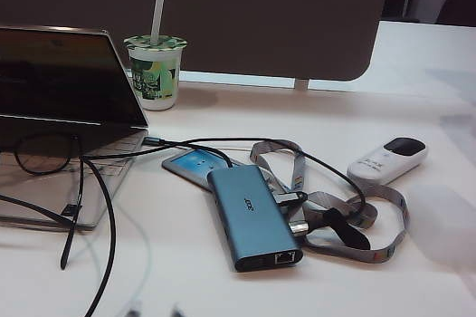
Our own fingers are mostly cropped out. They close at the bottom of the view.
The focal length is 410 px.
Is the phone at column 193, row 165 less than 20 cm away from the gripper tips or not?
No.

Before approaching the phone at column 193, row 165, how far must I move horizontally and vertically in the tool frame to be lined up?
Right: 0.4 cm and down: 17.3 cm.

